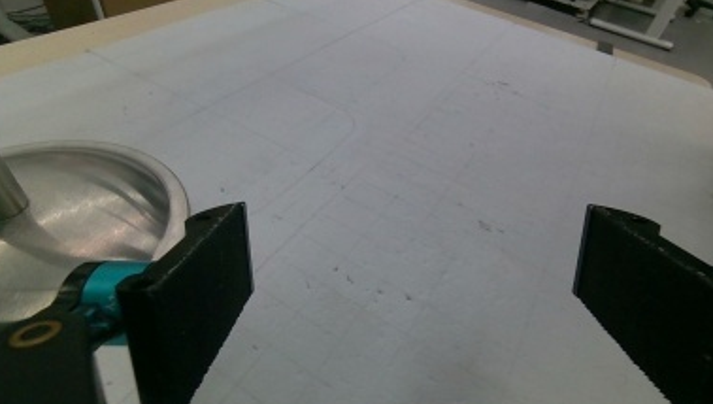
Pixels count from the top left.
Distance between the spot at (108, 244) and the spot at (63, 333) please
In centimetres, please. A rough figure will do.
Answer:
17
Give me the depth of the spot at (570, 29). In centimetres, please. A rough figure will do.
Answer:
237
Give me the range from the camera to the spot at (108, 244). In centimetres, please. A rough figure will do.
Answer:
21
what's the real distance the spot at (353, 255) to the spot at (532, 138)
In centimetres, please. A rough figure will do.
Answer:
19
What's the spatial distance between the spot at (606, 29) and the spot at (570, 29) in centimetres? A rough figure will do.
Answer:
30
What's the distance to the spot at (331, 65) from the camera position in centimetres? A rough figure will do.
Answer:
37
